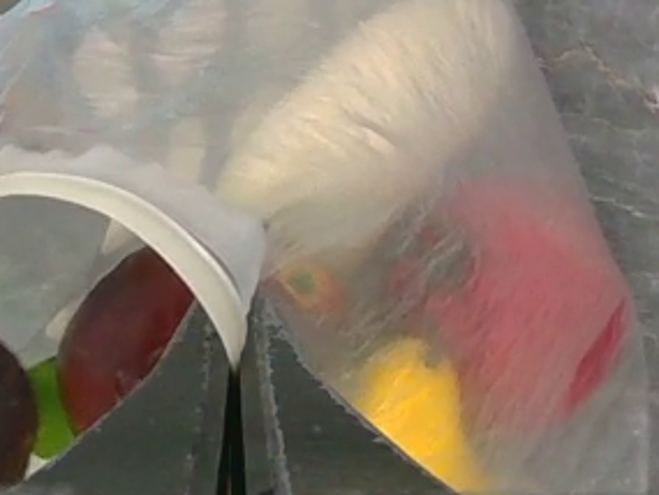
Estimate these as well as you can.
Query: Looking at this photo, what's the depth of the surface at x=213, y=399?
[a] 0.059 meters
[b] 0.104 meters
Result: [b]
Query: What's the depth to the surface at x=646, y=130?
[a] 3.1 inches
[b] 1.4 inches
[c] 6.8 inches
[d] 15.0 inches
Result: [d]
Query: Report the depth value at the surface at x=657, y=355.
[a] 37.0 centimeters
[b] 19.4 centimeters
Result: [a]
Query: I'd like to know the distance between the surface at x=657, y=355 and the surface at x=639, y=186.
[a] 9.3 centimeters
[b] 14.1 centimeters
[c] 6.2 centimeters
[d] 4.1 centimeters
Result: [c]
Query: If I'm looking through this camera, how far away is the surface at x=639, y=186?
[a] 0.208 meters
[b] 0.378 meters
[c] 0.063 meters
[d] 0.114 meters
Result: [b]
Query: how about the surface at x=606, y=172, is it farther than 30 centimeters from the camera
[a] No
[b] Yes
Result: [b]
